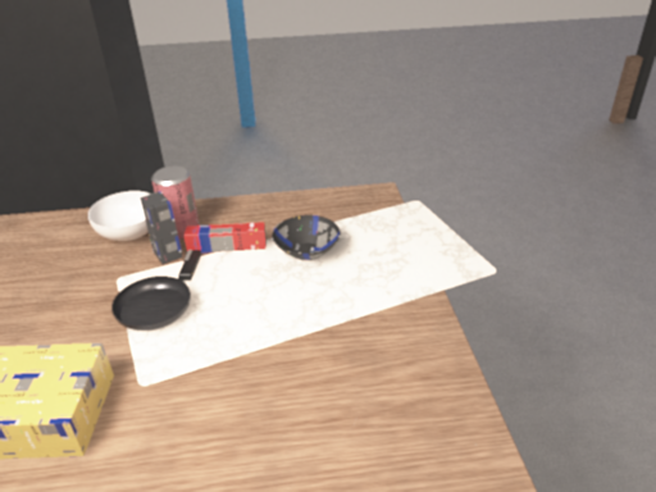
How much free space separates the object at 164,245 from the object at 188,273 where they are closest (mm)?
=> 11
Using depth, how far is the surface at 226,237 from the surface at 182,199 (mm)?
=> 104
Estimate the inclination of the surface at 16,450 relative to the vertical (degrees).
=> 0
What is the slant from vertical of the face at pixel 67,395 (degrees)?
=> 90
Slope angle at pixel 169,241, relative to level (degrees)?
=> 90
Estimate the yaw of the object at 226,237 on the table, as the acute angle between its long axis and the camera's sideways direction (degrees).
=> 3
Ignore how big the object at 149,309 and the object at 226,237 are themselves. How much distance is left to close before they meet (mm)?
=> 93
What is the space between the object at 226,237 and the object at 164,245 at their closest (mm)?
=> 12
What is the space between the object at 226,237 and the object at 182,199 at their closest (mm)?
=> 19
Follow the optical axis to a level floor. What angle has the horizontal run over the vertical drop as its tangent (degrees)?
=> 55
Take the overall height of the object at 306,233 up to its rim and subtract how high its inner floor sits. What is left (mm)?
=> 39
